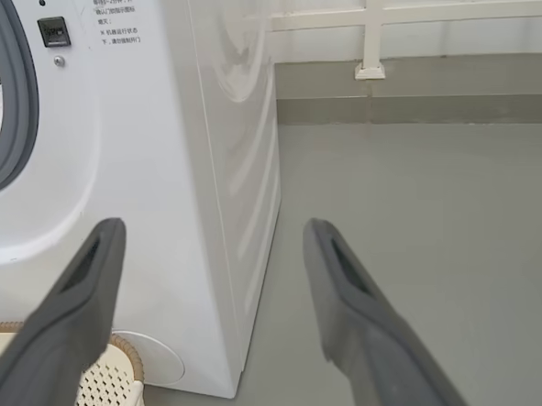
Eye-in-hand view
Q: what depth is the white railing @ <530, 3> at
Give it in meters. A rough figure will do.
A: 1.05
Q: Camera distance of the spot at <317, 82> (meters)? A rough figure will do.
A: 1.17
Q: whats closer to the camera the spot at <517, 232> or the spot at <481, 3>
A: spot at <517, 232>
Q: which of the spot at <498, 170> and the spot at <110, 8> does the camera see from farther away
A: spot at <498, 170>
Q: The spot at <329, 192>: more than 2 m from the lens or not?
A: no
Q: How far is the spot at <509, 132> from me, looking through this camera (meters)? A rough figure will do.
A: 1.04
